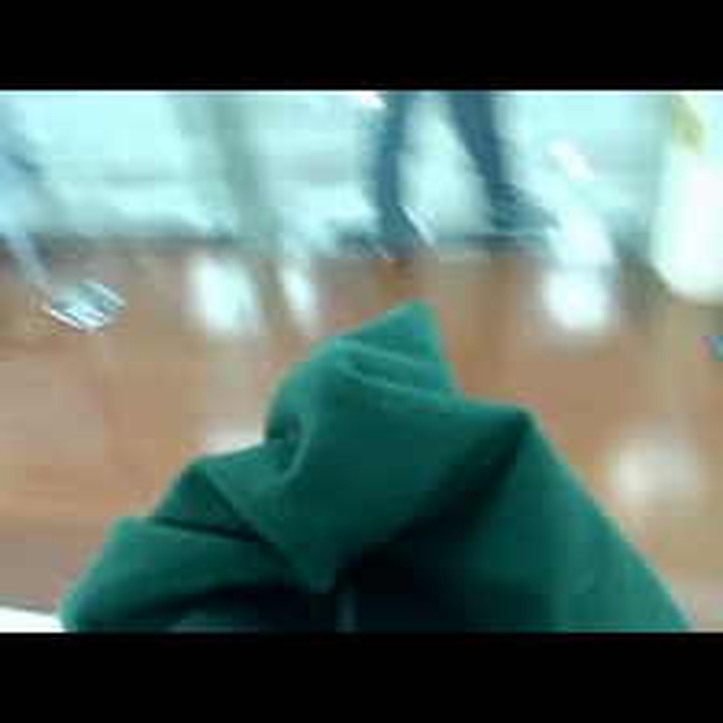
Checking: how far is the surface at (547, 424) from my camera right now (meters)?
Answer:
0.986 m.
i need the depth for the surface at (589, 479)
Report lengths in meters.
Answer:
Approximately 0.904 m.
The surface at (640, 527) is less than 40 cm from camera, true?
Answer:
No
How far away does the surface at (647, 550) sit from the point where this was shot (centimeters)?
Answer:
81.5 cm.
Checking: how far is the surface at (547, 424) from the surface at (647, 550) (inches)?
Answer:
Just about 8.8 in.
